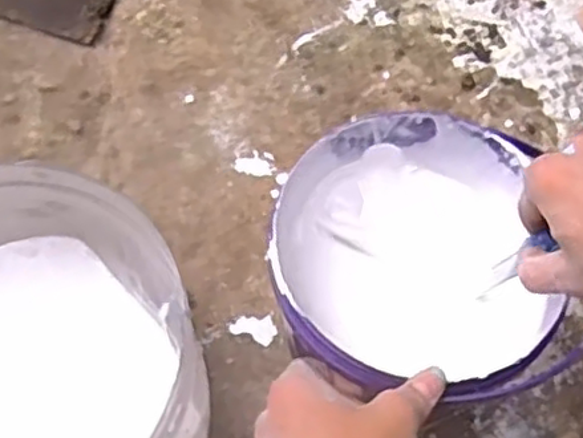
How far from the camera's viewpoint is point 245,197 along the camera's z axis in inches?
28.21

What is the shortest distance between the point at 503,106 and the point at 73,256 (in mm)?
402

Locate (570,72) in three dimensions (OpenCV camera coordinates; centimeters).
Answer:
(27.3, -14.3, 76.8)

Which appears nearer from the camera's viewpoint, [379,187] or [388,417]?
[388,417]

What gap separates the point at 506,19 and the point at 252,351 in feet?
1.429

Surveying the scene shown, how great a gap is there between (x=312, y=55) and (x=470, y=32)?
6.52 inches

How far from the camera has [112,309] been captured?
0.617 m

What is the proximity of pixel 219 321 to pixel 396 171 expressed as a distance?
7.68 inches

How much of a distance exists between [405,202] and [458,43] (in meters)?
0.289

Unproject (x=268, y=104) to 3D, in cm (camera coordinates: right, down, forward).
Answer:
(-2.1, -10.9, 76.2)

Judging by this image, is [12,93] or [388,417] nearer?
[388,417]

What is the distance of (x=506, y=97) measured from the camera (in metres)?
0.746

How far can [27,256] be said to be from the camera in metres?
0.627

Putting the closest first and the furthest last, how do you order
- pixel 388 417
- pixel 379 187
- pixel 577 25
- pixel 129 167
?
pixel 388 417 < pixel 379 187 < pixel 129 167 < pixel 577 25

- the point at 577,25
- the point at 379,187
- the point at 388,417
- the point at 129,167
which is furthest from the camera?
the point at 577,25

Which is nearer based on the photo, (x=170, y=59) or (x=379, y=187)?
(x=379, y=187)

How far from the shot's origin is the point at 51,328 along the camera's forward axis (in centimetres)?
61.3

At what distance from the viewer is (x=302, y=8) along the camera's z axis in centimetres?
81.8

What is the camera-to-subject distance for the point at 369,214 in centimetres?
58.0

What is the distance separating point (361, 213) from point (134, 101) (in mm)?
291

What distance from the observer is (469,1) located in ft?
2.731

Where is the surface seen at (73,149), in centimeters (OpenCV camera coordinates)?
(-20.0, -6.5, 75.4)

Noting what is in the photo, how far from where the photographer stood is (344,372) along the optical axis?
1.531 ft
